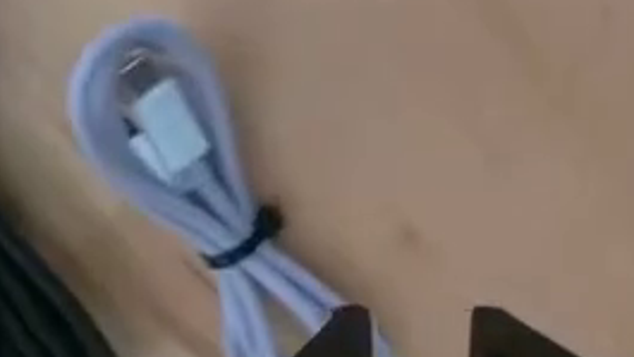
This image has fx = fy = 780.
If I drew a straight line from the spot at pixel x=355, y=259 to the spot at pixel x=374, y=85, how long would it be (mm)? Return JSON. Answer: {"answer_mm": 42}
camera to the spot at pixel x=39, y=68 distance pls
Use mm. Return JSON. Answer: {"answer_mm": 177}
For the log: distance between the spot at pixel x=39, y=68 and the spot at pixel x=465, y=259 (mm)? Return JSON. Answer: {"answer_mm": 106}
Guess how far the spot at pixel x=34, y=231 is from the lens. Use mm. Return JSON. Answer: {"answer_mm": 191}
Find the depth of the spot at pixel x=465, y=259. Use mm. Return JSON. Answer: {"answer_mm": 180}
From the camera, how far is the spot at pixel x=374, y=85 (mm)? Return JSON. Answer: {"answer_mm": 168}
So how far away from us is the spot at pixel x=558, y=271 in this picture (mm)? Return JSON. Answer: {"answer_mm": 178}
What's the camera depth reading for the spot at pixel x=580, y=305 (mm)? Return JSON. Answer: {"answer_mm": 180}
